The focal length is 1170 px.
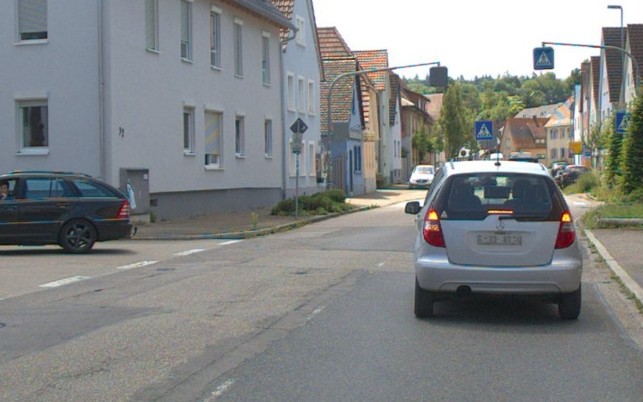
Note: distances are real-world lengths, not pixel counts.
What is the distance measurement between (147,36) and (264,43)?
1192 centimetres

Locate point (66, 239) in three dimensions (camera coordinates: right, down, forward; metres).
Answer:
(-4.60, 0.65, 21.34)

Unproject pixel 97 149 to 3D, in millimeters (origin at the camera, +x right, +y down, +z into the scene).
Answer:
(-5485, -1208, 28850)

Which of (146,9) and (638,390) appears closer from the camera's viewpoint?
(638,390)

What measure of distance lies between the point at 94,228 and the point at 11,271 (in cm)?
376

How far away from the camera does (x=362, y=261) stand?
19.2m

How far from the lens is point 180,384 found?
333 inches

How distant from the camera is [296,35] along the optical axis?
4816cm

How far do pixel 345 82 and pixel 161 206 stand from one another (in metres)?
29.5

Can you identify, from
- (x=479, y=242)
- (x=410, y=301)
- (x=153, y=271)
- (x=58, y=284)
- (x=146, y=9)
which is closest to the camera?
(x=479, y=242)

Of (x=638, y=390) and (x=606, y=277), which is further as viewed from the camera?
(x=606, y=277)

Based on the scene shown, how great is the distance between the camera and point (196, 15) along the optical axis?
114 feet

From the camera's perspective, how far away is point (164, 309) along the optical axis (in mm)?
12669

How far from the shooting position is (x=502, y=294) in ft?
38.6

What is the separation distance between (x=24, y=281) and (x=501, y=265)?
7.39m

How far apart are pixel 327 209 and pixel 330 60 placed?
2425 centimetres

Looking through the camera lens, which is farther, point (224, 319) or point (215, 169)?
point (215, 169)

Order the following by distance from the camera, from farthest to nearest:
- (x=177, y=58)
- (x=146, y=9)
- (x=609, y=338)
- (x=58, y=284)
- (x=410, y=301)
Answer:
1. (x=177, y=58)
2. (x=146, y=9)
3. (x=58, y=284)
4. (x=410, y=301)
5. (x=609, y=338)

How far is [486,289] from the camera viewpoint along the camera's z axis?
11.7 meters

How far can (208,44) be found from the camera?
3580 cm

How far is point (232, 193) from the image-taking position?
125ft

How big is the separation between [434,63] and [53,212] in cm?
3358

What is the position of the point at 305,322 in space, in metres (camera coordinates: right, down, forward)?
(-0.16, 1.15, 11.67)
